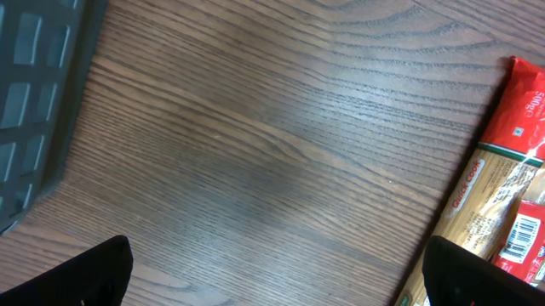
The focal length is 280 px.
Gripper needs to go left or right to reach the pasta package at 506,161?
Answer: right
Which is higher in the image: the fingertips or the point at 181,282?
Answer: the fingertips
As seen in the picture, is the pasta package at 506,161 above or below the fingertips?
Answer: above
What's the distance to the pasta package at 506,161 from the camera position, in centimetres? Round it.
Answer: approximately 19 centimeters
